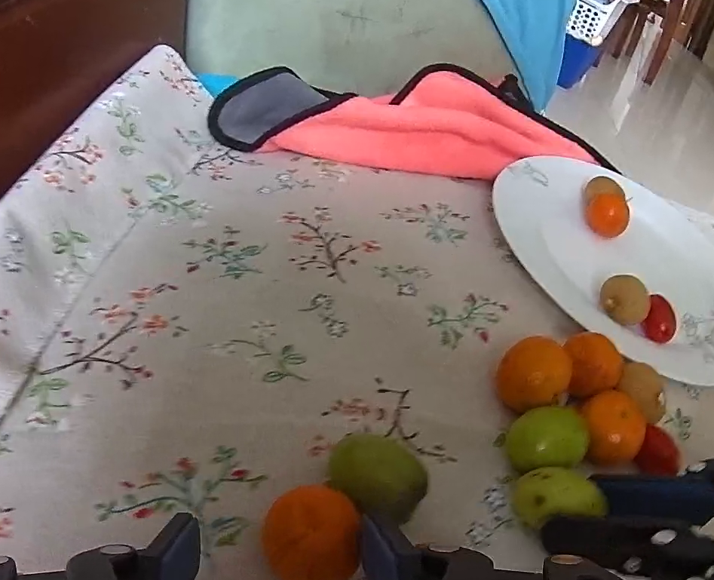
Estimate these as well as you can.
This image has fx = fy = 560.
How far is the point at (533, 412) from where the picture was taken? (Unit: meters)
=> Somewhere near 0.213 meters.
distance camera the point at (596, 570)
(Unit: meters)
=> Somewhere near 0.084 meters.
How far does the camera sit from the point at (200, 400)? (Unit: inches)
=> That's 8.1 inches.
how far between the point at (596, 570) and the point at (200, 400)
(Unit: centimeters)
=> Approximately 16.0 centimeters.
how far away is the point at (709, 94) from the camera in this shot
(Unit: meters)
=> Its depth is about 2.693 meters.
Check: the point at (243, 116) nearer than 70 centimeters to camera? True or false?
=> True.
